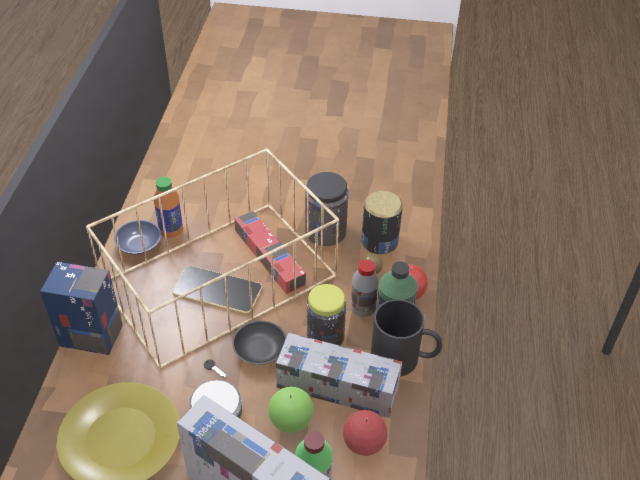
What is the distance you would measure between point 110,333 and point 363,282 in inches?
17.80

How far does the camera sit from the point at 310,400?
52.93 inches

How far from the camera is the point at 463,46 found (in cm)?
368.8

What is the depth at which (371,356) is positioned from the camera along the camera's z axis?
1.382 metres

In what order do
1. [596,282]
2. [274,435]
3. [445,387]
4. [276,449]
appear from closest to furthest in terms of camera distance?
[276,449]
[274,435]
[445,387]
[596,282]

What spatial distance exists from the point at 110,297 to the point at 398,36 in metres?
1.145

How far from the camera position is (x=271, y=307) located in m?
1.537

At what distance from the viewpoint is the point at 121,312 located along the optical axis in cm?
152.4

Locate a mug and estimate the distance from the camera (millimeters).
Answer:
(401, 324), 1463 millimeters

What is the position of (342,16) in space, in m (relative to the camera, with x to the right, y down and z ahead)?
(0.061, -0.607, 2.257)

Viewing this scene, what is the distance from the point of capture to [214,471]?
1220mm

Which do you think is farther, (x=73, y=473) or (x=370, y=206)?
(x=370, y=206)

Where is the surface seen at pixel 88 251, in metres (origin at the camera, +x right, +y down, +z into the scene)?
(-0.564, 0.028, 2.026)

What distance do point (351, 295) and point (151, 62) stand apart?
115.1 cm

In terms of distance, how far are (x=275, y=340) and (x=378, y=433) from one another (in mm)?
282

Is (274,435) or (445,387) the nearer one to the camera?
(274,435)

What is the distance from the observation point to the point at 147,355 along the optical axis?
4.804ft

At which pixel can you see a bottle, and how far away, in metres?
(364,289), 1.476 metres

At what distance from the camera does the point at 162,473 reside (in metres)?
1.307
